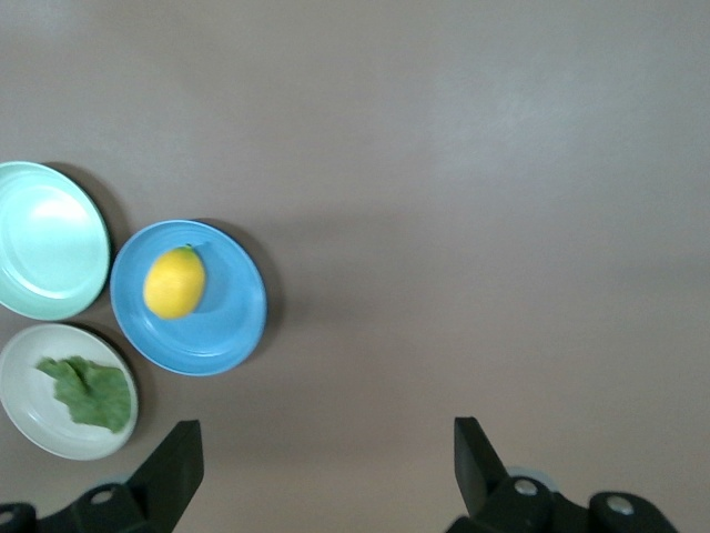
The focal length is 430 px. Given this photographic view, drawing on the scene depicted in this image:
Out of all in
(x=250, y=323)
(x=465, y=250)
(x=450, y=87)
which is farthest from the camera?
(x=250, y=323)

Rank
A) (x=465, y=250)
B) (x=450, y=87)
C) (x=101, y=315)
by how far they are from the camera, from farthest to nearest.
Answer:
(x=101, y=315) > (x=465, y=250) > (x=450, y=87)

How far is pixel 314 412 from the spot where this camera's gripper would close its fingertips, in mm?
417

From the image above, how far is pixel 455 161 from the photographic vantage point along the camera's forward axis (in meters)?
0.47

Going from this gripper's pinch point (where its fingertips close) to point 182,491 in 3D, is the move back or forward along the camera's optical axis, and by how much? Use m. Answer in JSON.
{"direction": "back", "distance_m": 0.032}

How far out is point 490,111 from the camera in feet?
1.50

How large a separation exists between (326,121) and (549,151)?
244 mm

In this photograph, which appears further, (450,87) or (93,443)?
(93,443)

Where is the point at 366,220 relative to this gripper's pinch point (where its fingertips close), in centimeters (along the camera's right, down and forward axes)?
(2.1, -11.5, 33.3)

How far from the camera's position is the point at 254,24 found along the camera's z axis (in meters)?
0.47

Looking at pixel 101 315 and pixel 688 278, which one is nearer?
pixel 688 278

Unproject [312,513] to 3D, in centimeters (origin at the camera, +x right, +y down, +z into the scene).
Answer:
(-6.3, 34.0, 59.1)

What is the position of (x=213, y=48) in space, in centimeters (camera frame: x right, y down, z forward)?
(-16.1, -24.6, 47.7)

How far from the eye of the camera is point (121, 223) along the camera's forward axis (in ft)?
1.76

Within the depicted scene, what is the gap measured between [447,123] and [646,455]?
462 mm

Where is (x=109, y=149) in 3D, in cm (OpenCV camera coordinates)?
(-30.1, -14.4, 51.6)

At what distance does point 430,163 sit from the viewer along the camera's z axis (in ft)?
1.56

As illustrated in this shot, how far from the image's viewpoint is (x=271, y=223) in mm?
512

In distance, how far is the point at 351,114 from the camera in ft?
1.56

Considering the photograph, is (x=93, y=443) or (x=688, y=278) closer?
(x=688, y=278)

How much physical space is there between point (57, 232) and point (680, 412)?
793 mm

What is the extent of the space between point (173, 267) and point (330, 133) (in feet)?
0.76

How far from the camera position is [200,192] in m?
0.52

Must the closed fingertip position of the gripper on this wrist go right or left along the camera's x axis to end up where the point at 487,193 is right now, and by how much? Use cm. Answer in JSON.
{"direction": "right", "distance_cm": 15.4}

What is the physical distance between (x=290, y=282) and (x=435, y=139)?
23.7cm

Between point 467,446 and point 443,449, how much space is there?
0.46m

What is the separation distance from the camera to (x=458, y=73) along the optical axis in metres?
0.45
